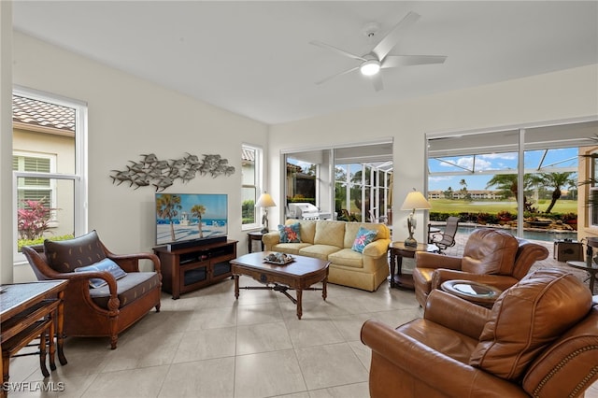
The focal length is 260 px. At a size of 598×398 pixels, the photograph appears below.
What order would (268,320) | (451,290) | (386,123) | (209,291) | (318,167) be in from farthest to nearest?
(318,167)
(386,123)
(209,291)
(268,320)
(451,290)

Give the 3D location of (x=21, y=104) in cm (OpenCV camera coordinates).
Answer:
(-285, -97, 264)

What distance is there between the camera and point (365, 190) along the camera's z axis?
525 centimetres

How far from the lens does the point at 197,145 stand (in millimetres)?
4262

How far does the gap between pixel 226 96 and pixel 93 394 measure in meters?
3.77

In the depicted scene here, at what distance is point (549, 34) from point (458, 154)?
1786mm

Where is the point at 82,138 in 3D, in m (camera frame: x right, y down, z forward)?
(-2.56, -0.71, 3.05)

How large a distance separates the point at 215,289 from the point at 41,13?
341cm

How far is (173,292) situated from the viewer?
10.8 feet

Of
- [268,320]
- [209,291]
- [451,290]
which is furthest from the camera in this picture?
[209,291]

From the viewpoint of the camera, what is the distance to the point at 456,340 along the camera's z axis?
1.58m

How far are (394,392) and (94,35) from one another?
12.5 ft

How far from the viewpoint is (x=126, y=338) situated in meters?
2.39

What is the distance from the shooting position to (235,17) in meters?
2.26

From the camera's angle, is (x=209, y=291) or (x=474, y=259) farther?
(x=209, y=291)

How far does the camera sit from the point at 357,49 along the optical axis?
2.74m

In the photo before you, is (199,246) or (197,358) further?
(199,246)

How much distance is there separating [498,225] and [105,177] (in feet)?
17.7

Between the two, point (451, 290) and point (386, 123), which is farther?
point (386, 123)

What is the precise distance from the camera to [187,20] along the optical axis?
2311 millimetres

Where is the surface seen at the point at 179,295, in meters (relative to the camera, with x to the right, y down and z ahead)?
(-1.55, 1.26, 3.35)

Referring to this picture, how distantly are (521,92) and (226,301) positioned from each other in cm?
472

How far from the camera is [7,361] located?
153 cm
